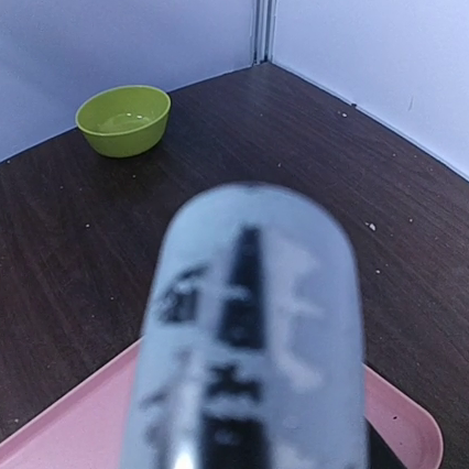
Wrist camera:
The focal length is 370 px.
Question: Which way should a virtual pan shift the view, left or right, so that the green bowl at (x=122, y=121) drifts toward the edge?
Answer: right

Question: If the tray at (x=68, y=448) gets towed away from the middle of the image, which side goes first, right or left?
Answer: left

